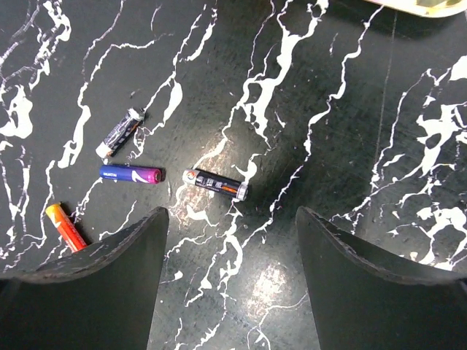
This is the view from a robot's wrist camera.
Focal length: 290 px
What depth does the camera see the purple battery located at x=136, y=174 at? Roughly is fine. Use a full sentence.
Along the camera's viewing axis, the purple battery located at x=136, y=174 is 19 centimeters out.
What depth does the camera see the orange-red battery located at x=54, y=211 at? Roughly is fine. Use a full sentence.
Along the camera's viewing axis, the orange-red battery located at x=54, y=211 is 21 centimeters out.
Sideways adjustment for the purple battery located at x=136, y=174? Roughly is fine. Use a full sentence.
The left/right gap between the gripper fingers and the purple battery located at x=136, y=174 measures 6 centimeters left.
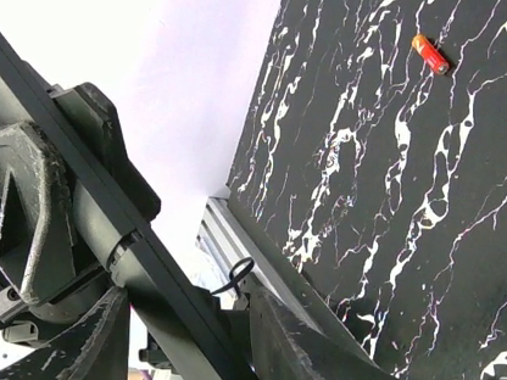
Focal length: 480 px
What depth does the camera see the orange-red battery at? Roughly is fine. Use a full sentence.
Along the camera's viewing axis, the orange-red battery is 36 centimeters out.
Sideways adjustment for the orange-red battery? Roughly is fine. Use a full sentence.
The left/right gap between the gripper fingers and the orange-red battery measures 18 centimeters right.
